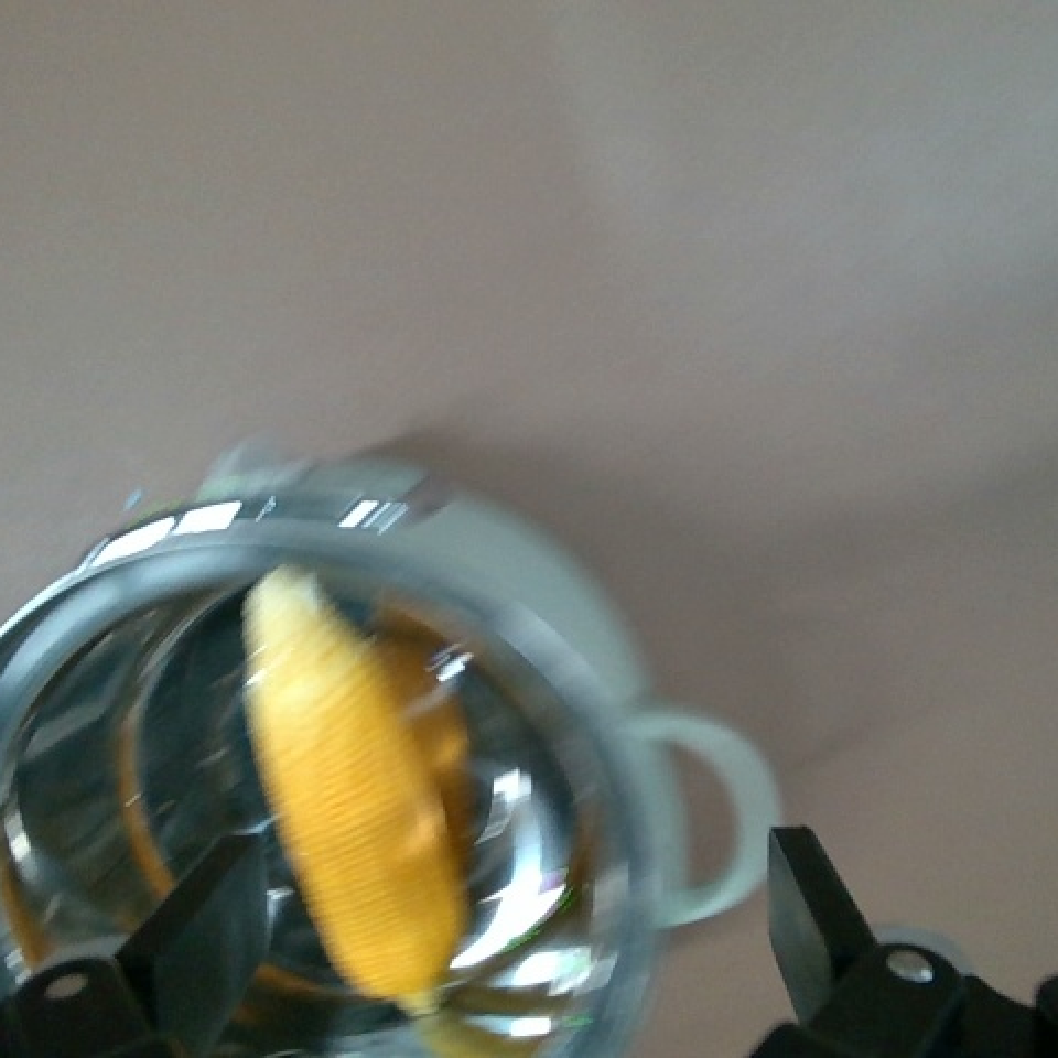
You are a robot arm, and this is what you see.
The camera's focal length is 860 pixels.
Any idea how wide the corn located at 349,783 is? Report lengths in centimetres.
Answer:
~5.1 cm.
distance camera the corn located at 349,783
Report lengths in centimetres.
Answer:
~27.3 cm.
